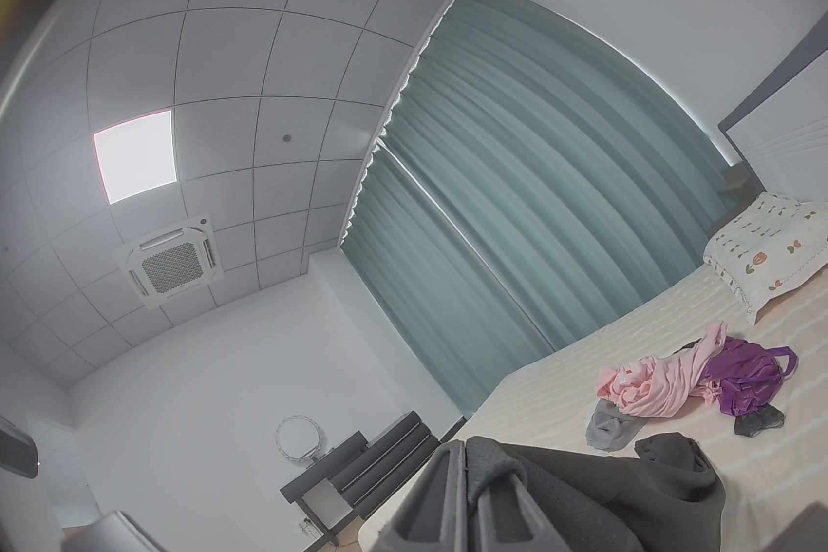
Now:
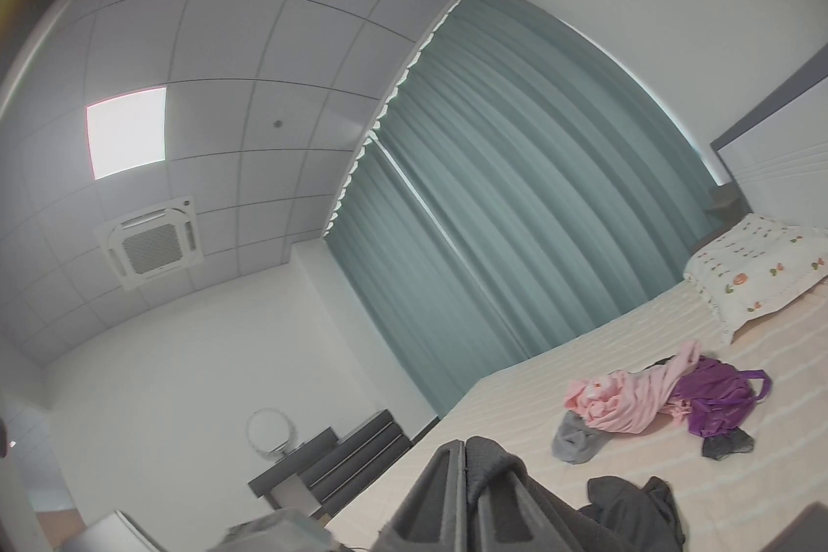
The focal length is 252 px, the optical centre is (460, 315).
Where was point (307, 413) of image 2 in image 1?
[335, 419]
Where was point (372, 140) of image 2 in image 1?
[381, 146]
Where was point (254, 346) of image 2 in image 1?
[279, 356]
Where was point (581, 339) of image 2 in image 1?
[605, 330]
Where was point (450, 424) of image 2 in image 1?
[479, 422]
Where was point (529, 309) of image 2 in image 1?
[551, 303]
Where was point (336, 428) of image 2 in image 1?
[365, 432]
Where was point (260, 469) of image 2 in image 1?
[291, 475]
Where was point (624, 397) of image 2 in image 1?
[656, 382]
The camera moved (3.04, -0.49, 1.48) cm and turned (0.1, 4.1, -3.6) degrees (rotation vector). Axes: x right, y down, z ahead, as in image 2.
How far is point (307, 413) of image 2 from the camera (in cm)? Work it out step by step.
Match in image 1: (335, 419)
Lens distortion: too large to triangulate
Depth ≈ 245.0 cm
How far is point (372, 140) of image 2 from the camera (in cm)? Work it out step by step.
Match in image 1: (381, 146)
Lens distortion: too large to triangulate
Depth ≈ 208.4 cm
